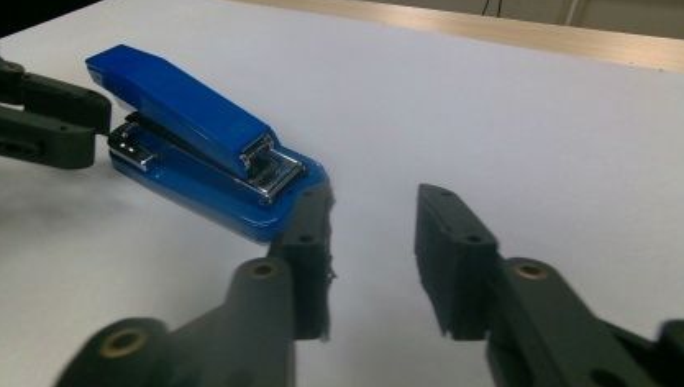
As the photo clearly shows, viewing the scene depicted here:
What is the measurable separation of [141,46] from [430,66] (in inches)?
10.69

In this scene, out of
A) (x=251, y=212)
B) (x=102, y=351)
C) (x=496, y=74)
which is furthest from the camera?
(x=496, y=74)

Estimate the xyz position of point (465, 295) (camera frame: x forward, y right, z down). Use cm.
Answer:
(7.4, 2.6, 2.1)

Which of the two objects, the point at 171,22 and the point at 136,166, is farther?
the point at 171,22

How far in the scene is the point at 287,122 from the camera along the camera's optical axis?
0.732ft

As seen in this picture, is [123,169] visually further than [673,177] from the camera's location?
Yes

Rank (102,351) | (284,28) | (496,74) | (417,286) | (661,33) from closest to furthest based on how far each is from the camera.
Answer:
(102,351), (417,286), (496,74), (284,28), (661,33)

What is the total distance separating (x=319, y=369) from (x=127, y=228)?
0.392 feet

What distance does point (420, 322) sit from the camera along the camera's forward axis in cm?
12.7

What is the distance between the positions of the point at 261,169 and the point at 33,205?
5.36 inches

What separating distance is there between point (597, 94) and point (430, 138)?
10.7 cm

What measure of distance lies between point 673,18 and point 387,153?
1330mm

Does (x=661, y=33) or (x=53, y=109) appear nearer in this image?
(x=53, y=109)

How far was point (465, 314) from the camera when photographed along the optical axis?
75 millimetres

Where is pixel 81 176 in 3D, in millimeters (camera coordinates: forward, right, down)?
(207, -153, -10)

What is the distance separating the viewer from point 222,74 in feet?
0.91

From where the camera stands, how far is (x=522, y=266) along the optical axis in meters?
0.07

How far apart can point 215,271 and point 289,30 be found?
0.828 ft

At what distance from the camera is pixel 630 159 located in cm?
17.0

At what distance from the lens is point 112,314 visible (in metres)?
0.14

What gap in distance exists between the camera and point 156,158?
0.19 metres

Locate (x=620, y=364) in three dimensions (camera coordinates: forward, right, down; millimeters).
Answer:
(47, 37, 23)

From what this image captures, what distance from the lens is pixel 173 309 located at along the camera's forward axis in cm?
14.1
